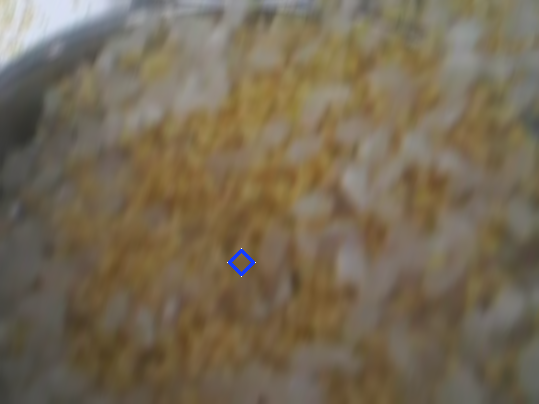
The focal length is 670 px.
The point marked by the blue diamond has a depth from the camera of seven centimetres.
